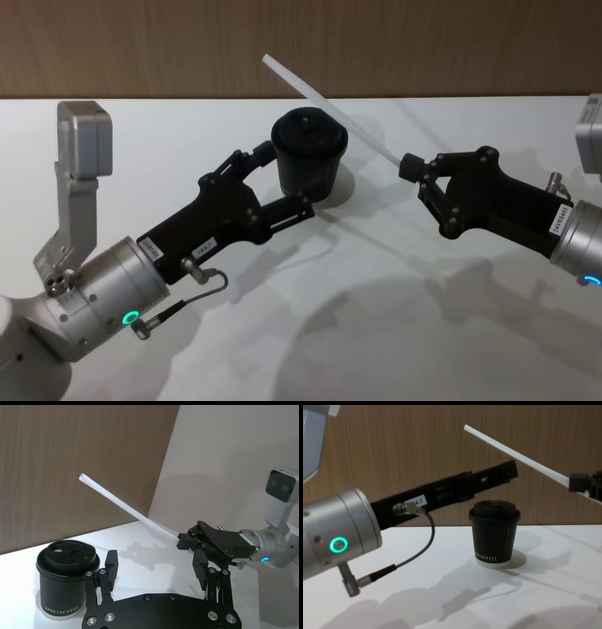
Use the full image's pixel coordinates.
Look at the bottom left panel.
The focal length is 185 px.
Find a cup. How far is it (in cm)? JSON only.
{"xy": [65, 578], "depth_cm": 25.0}
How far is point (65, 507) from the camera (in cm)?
48.8
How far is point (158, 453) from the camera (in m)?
0.80
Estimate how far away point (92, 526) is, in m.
0.62
